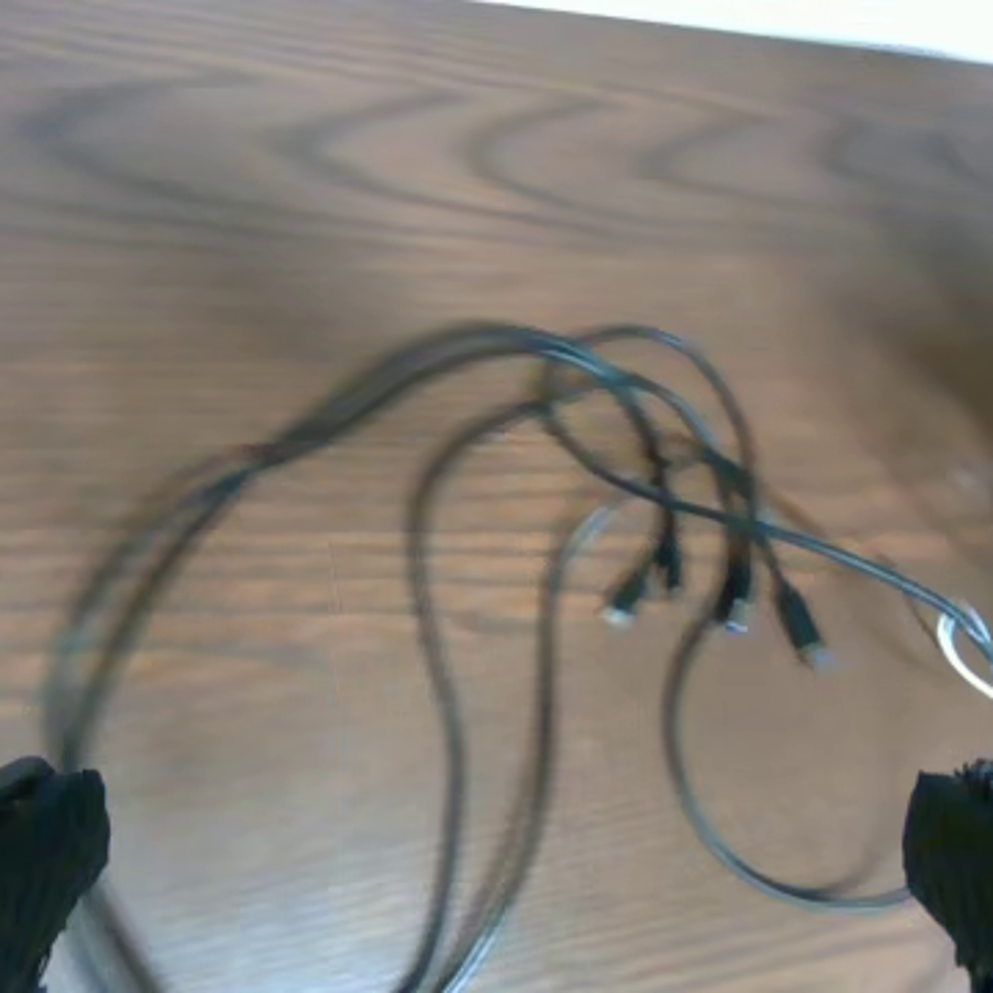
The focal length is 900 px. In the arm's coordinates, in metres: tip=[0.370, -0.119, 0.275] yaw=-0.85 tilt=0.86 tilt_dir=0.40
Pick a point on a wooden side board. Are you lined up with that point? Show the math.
Wooden side board: at (28, 233)
Going straight down, the gripper lands at: (255, 812)
Error right in the picture: about -0.119 m
Error up in the picture: about 0.232 m
Picture right, in the arm's axes = (cos(yaw), sin(yaw)) = (cos(-0.85), sin(-0.85)) = (0.660, -0.751)
Picture up, in the arm's axes = (-sin(yaw), cos(yaw)) = (0.751, 0.660)
Move = error right * picture right + error up * picture up = -0.119 * (0.660, -0.751) + 0.232 * (0.751, 0.660) = (0.096, 0.242) m
New position = tip + move = (0.370, -0.119) + (0.096, 0.242) = (0.466, 0.123) m
Length of the move = sqrt(0.096^2 + 0.242^2) = 0.260 m
Lined up (within 0.02 m)? 0.260 >= 0.02, so no
